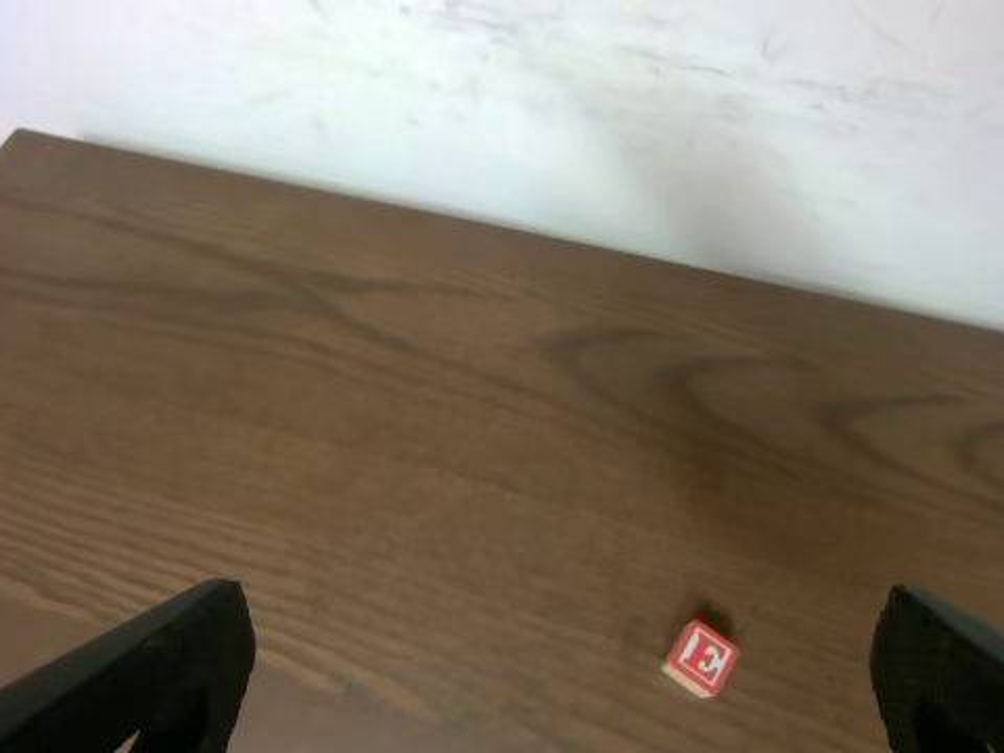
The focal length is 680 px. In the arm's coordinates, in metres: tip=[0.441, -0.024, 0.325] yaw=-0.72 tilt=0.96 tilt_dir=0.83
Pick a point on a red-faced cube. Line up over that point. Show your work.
Red-faced cube: at (703, 657)
Going straight down, the gripper lands at: (533, 715)
Error right in the picture: about 0.094 m
Error up in the picture: about 0.029 m
Picture right, in the arm's axes = (cos(yaw), sin(yaw)) = (cos(-0.72), sin(-0.72)) = (0.752, -0.659)
Picture up, in the arm's axes = (-sin(yaw), cos(yaw)) = (0.659, 0.752)
Move = error right * picture right + error up * picture up = 0.094 * (0.752, -0.659) + 0.029 * (0.659, 0.752) = (0.090, -0.040) m
Goal = tip + move = (0.441, -0.024) + (0.090, -0.040) = (0.531, -0.064) m
Length of the move = sqrt(0.090^2 + (-0.040)^2) = 0.098 m
Lined up before the move (within 0.02 m)? 0.098 >= 0.02, so no
